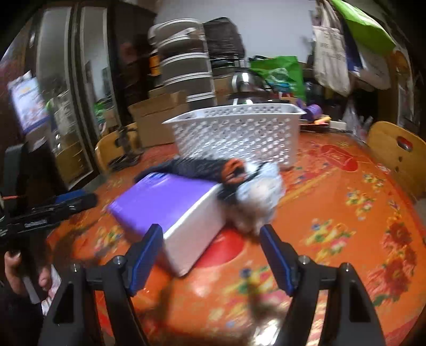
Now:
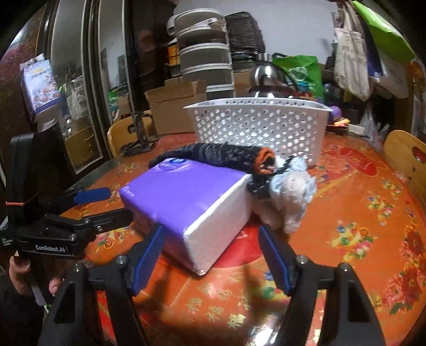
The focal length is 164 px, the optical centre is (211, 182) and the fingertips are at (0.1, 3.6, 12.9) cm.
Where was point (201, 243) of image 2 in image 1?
[178, 247]
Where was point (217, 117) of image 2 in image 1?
[195, 129]
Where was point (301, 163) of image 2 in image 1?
[272, 168]
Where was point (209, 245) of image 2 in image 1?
[186, 249]
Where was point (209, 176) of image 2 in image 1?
[184, 188]
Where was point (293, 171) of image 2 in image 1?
[262, 177]
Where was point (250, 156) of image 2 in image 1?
[219, 167]
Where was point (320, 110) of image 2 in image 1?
[292, 114]
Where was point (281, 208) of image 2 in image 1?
[250, 213]
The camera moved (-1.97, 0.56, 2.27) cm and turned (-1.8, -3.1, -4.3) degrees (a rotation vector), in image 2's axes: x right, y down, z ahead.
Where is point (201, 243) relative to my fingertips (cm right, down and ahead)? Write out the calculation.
Same point in image 1: (178, 247)
Lens distortion: too large to triangulate
Depth by eye ≈ 11.9 cm
Right of the camera ≈ -0.8 cm
Down from the camera ≈ 4.6 cm
Offset = (right, down, depth) - fingertips = (-0.8, 4.6, 11.9) - (0.1, 3.6, 12.9) = (-0.9, 1.0, -1.0) cm
Would the fingertips close on that exact spot? yes
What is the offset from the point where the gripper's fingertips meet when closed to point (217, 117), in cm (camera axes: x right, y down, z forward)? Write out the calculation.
Same point in image 1: (195, 129)
Lens distortion: small
Without the rotation = (195, 129) rotated by (1.8, 3.1, 4.3) degrees = (208, 123)
Disparity in x = 208 - 217 = -9 px, too small to triangulate
Depth by eye ≈ 30.1 cm
Right of the camera ≈ 1.3 cm
Down from the camera ≈ -12.7 cm
Offset = (right, down, depth) - fingertips = (1.3, -12.7, 30.1) - (0.1, 3.6, 12.9) = (1.2, -16.3, 17.2) cm
Would the fingertips close on that exact spot? no
